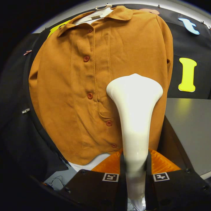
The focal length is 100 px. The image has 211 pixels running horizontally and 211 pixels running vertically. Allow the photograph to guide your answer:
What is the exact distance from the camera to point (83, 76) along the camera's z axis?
20.0 cm

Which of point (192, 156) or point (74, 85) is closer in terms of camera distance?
point (192, 156)

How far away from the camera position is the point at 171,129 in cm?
13.8

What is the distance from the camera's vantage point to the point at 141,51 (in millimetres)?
157

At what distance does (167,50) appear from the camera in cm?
14.5

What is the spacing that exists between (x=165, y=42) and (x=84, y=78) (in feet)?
0.676

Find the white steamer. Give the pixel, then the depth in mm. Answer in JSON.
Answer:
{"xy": [134, 117], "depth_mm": 118}

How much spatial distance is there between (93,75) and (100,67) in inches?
0.92

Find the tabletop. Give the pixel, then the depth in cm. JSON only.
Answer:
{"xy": [210, 132], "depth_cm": 8.4}

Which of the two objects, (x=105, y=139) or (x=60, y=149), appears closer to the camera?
(x=105, y=139)

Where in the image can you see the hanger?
[99,13]

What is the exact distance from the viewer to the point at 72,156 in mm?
296

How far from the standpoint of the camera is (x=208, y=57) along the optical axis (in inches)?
12.91

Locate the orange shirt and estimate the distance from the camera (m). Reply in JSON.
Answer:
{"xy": [72, 96], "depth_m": 0.224}

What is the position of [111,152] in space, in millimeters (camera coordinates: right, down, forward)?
(7, 156, 249)

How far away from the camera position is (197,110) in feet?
0.540

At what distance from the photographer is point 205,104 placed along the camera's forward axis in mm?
188

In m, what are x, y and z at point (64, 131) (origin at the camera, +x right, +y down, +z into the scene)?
(-0.128, 0.082, 0.260)

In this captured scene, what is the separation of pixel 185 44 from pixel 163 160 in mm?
827

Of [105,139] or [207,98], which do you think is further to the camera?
[207,98]

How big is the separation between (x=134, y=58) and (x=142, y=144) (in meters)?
0.177
